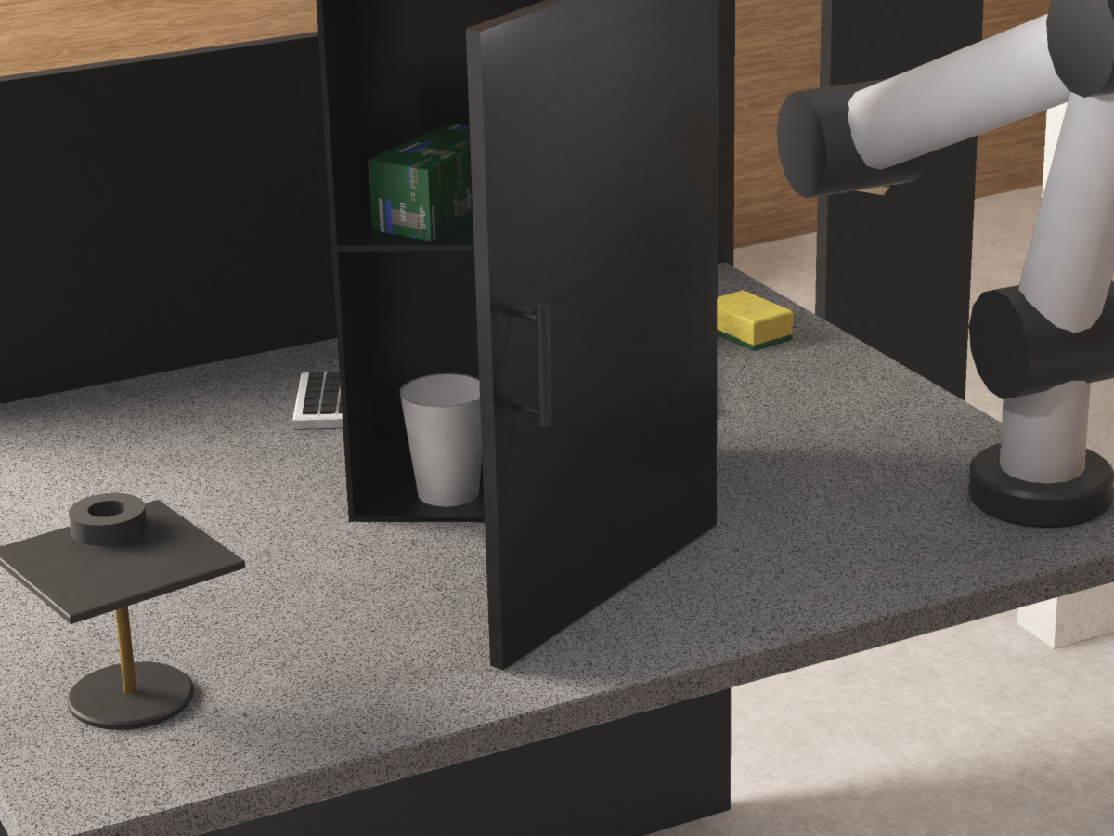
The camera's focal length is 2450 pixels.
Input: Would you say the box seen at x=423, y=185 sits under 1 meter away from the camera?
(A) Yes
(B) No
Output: (B) No
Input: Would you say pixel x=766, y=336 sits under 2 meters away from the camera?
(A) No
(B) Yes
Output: (A) No
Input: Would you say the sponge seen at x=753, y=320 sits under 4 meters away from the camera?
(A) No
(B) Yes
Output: (B) Yes
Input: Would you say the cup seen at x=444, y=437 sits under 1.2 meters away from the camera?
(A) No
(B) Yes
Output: (A) No
